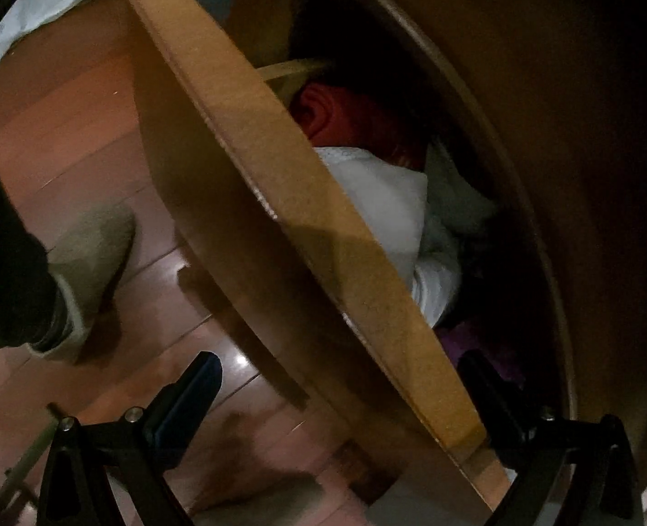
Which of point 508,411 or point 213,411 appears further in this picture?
point 213,411

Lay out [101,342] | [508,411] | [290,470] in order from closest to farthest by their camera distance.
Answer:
1. [508,411]
2. [101,342]
3. [290,470]

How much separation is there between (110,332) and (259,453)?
0.368 ft

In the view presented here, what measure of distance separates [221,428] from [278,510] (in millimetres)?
77

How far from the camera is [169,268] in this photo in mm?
137

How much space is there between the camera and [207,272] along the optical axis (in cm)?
14.5

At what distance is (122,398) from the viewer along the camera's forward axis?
0.371 ft

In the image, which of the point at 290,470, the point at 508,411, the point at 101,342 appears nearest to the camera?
the point at 508,411

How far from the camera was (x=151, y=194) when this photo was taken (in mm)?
136

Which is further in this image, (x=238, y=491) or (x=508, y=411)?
(x=238, y=491)

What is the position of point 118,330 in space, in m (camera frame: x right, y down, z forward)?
(-0.112, 0.035, 0.120)

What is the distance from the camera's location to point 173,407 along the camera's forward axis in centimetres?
6.9

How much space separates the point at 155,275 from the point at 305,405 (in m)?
0.116

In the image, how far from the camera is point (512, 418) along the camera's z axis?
59 mm

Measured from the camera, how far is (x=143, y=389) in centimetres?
12.0

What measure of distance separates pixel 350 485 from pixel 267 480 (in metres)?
0.065

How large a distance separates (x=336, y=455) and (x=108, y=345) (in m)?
0.160

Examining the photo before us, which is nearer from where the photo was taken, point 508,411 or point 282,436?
point 508,411

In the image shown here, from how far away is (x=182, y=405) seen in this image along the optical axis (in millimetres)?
73

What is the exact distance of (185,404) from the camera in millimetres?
75

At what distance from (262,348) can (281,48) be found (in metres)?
0.174

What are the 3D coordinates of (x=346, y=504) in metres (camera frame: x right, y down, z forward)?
(0.014, 0.181, 0.154)

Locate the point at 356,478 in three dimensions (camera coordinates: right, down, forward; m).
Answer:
(0.022, 0.158, 0.162)
